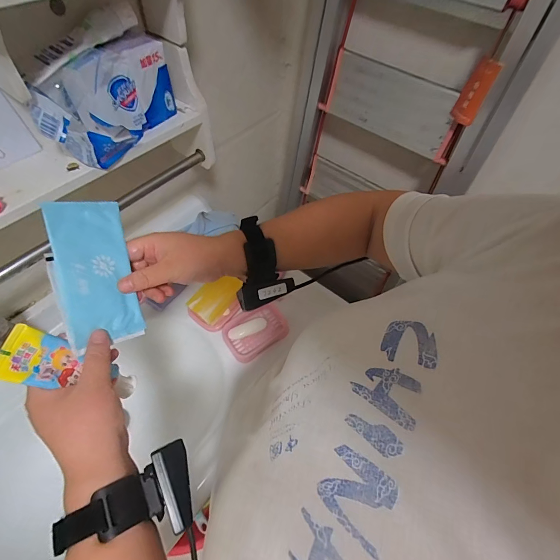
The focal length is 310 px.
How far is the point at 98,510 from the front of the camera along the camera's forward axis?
231 mm

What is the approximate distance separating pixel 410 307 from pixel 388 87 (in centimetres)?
52.8

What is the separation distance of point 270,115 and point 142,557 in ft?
2.943

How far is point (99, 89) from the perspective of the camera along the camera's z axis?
396 mm

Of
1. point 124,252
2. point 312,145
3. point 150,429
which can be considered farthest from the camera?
point 312,145

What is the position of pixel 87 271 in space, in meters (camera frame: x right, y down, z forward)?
(-0.184, -0.008, 0.298)

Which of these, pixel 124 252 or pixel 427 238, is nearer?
pixel 427 238

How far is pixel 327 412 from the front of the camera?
0.697 ft

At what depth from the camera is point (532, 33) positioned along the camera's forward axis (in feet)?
1.392

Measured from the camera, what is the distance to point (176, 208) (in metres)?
0.744

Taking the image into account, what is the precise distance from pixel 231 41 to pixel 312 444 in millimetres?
776

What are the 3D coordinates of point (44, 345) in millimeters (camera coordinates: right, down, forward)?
(-204, 56, 269)

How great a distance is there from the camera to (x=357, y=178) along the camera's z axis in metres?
0.772

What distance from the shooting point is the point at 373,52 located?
574 mm

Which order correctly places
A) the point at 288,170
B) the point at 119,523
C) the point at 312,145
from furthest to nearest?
the point at 288,170, the point at 312,145, the point at 119,523

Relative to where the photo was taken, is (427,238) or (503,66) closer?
(427,238)

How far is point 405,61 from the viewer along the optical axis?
0.552 metres

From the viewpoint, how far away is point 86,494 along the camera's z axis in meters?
0.239

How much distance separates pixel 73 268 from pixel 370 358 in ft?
0.901

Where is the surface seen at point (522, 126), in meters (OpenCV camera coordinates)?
(0.393, -0.248, 0.503)

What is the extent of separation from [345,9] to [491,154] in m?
0.363

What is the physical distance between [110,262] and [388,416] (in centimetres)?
28.8
